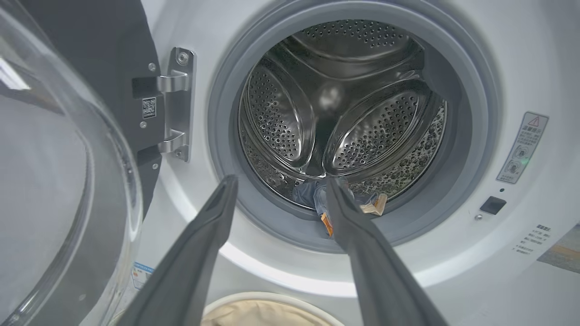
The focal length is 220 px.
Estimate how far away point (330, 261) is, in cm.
35.9
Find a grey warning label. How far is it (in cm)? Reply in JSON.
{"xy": [534, 122], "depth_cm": 21.6}
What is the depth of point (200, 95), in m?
0.27
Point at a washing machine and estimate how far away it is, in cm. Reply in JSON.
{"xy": [403, 96], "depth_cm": 52.4}
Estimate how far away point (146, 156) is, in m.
0.25
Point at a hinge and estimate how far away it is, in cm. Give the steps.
Position in the image: (176, 84)
Edges: (170, 152), (178, 47)
Apparent size = sqrt((178 - 170)^2 + (152 - 47)^2) = 105 px
Real size ≈ 12.6 cm
Depth = focal length * real size / apparent size = 220 * 12.6 / 105 = 26.4 cm
